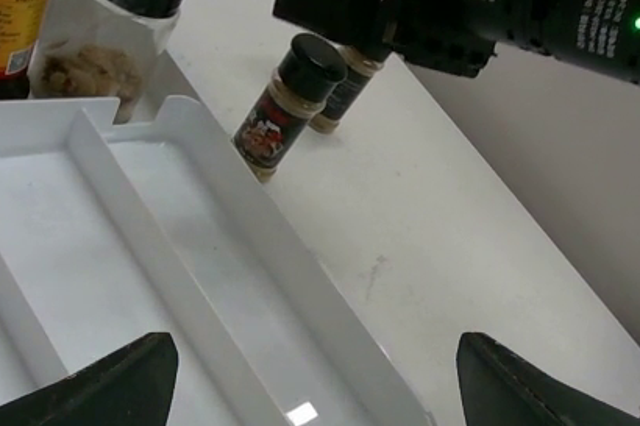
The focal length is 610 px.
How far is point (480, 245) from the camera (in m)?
0.577
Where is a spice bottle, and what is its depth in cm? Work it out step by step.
Position in the image: (308, 74)
Edges: (265, 91), (308, 122)
Size in pixels = √((308 - 265)² + (122 - 91)²) = 53 px
Physical size ≈ 3.4 cm
Depth = focal length × physical size / size in pixels = 610 × 3.4 / 53 = 39.1 cm
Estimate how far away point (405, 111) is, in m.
0.652
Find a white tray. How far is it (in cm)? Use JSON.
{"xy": [27, 234], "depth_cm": 30.7}
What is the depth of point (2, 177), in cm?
31.8
